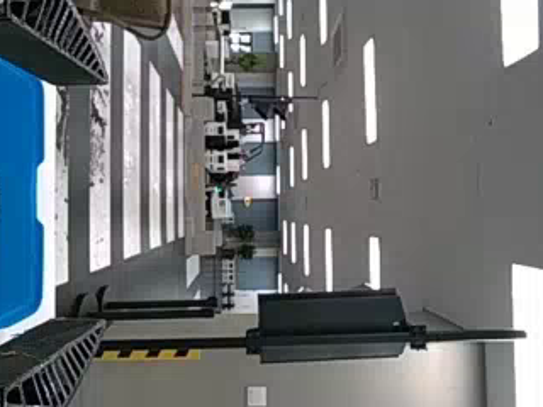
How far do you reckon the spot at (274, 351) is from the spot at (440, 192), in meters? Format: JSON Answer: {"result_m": 1.96}
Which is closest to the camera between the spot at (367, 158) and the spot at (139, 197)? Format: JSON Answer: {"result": "spot at (139, 197)"}
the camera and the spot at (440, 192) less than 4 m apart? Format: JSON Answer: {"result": true}
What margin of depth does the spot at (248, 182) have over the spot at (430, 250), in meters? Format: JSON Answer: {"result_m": 8.09}
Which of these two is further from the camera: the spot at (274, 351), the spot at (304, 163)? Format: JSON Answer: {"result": "spot at (304, 163)"}
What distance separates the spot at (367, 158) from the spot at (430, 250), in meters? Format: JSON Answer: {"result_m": 1.70}
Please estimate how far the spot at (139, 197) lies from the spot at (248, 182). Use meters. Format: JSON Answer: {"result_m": 7.58}
